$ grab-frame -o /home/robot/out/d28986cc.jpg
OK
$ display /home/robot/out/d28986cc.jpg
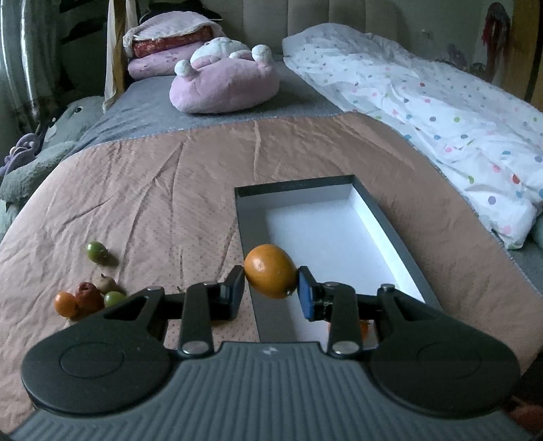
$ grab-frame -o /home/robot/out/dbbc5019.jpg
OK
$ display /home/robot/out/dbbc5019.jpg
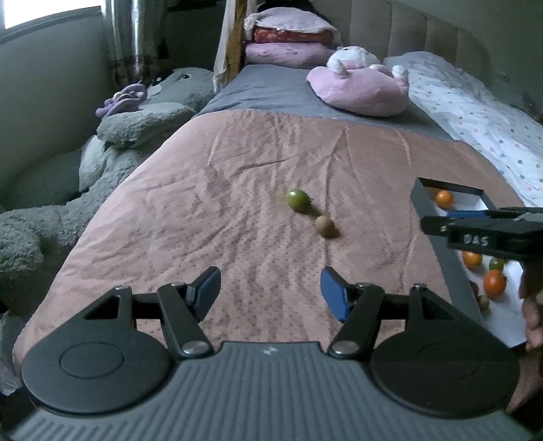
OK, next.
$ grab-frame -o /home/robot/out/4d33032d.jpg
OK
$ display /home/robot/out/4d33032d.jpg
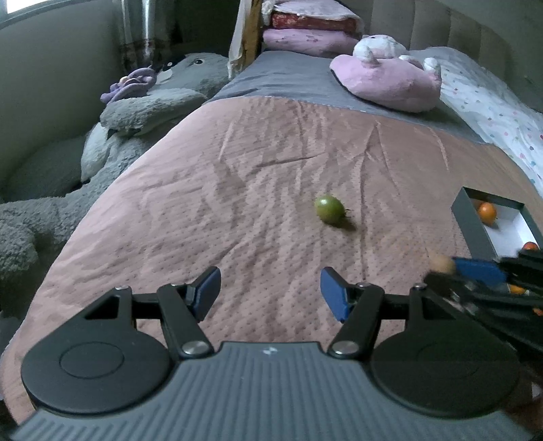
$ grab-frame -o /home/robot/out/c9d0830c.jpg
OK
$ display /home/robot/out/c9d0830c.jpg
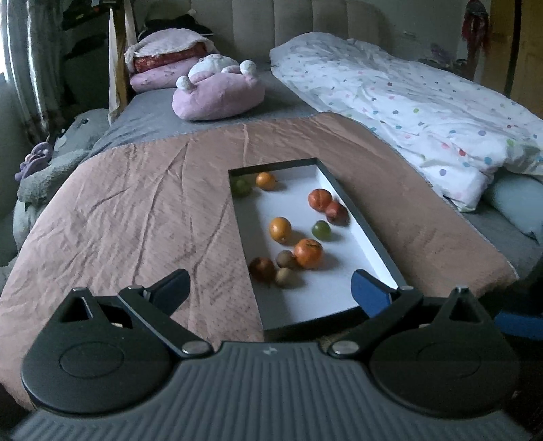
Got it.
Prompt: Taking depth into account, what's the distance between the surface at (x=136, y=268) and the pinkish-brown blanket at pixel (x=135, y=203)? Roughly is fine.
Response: About 7 inches.

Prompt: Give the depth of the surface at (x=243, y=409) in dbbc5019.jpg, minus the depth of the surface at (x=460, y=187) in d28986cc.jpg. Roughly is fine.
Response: -14 inches.

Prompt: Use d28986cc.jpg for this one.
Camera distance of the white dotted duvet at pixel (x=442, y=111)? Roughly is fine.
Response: About 20 inches.

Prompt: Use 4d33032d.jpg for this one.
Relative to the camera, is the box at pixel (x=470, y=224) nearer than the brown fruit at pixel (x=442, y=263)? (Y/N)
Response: N.

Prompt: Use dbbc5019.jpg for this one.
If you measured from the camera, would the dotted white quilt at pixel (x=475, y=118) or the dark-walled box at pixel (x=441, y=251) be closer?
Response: The dark-walled box.

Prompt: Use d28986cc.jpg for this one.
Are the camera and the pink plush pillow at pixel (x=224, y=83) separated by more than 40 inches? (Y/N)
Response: N.

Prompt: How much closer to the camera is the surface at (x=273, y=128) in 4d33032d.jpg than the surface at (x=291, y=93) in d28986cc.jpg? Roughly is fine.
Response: 13 inches.

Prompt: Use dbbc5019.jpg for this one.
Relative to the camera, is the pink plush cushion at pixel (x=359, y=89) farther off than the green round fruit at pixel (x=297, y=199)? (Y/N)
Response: Y.

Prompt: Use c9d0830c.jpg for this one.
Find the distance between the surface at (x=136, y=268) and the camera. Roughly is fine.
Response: About 14 inches.

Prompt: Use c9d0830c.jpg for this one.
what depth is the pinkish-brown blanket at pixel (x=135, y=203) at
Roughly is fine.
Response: About 18 inches.

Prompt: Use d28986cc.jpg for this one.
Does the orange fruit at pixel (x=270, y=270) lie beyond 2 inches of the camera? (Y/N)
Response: Y.

